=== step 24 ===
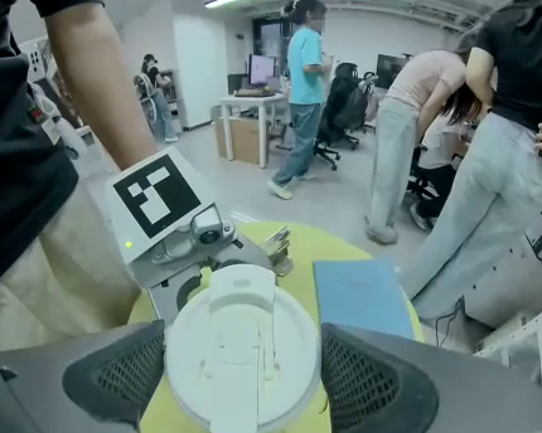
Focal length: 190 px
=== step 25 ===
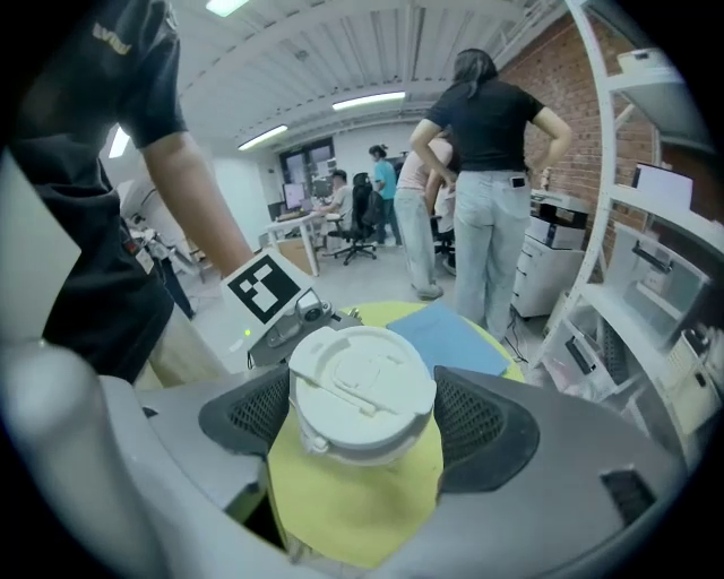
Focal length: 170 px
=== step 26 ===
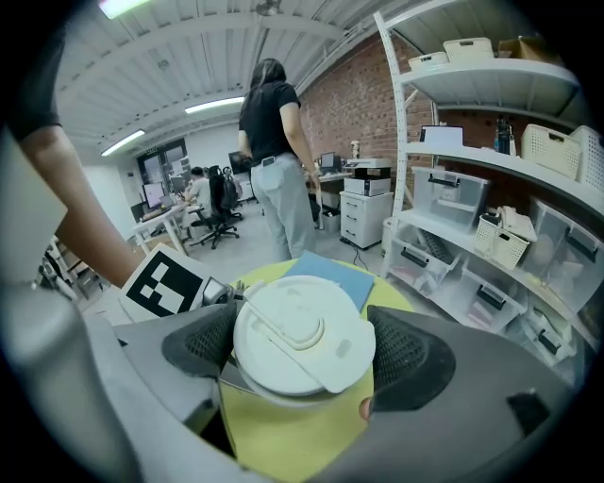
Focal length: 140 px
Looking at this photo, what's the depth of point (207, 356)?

Somewhere near 5 cm.

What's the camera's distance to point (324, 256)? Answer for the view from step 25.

Point (324, 256) sits about 290 cm away.

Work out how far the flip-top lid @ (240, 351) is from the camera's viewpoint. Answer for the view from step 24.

The camera is 8 cm from the flip-top lid @ (240, 351).

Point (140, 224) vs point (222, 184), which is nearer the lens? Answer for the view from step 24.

Point (140, 224) is the nearer one.

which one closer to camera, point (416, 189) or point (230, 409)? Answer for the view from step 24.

That would be point (230, 409).

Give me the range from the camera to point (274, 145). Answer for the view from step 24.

287 cm or so.

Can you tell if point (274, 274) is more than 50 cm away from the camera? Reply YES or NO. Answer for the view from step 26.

NO.

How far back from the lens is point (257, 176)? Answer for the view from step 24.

Somewhere near 216 cm.

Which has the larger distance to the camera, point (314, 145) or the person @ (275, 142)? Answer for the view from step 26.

Point (314, 145) is deeper.

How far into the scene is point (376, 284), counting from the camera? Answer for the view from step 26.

Somewhere near 32 cm.

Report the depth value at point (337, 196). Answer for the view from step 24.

Roughly 189 cm from the viewpoint.

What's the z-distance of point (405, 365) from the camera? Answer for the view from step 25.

I'd say 8 cm.

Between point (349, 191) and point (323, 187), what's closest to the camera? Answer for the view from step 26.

The closer one is point (349, 191).

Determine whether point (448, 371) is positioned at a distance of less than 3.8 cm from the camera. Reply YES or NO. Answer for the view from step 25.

NO.

